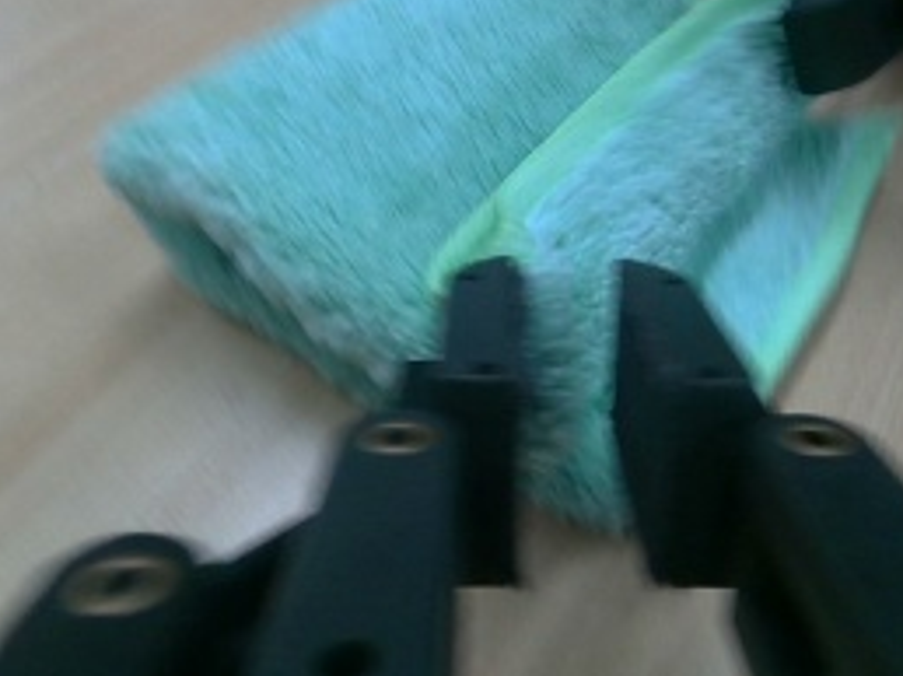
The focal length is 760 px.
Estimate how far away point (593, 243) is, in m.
0.11
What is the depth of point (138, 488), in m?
0.12
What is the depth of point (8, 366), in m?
0.13
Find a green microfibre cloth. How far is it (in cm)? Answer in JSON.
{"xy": [603, 162], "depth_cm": 11.9}
